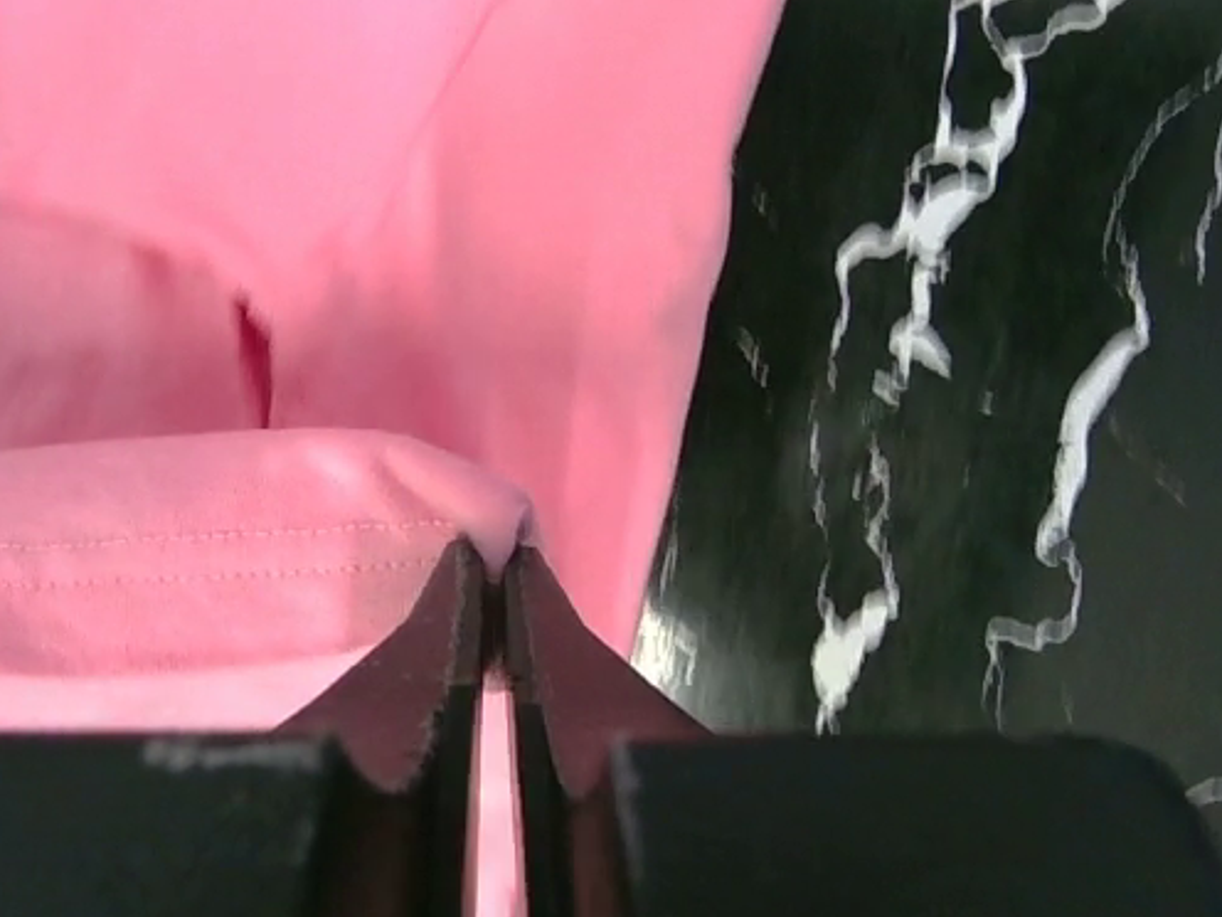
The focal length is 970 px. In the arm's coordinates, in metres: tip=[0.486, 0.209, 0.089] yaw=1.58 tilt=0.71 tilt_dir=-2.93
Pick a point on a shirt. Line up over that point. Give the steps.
Shirt: pixel (326, 112)
Where the gripper would land: (546, 480)
Gap right in the image ≈ -0.046 m
Gap up in the image ≈ 0.077 m
Image right, in the arm's axes = (cos(yaw), sin(yaw)) = (cos(1.58), sin(1.58)) = (-0.009, 1.000)
Image up, in the arm's axes = (-sin(yaw), cos(yaw)) = (-1.000, -0.009)
Move = gap right · image right + gap up · image up = -0.046 · (-0.009, 1.000) + 0.077 · (-1.000, -0.009) = (-0.077, -0.047) m
New position = tip + move = (0.486, 0.209) + (-0.077, -0.047) = (0.409, 0.162) m
Distance to move = √((-0.077)² + (-0.047)²) = 0.090 m
Lined up before the move (within 0.02 m)? 0.090 ≥ 0.02, so no
